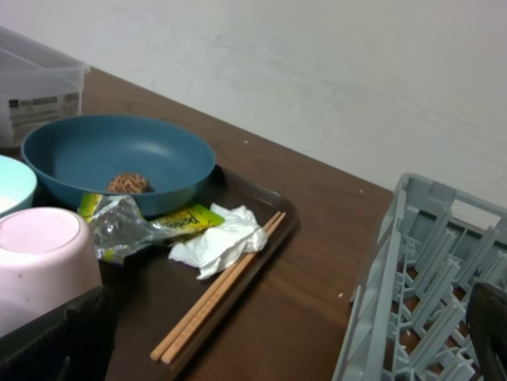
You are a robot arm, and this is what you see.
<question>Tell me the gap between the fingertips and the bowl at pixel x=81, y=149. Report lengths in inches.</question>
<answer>Looks like 17.2 inches.</answer>
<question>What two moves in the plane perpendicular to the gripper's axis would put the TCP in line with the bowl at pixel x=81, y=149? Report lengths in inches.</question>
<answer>Move the gripper 10.6 inches left and 2.4 inches down.</answer>
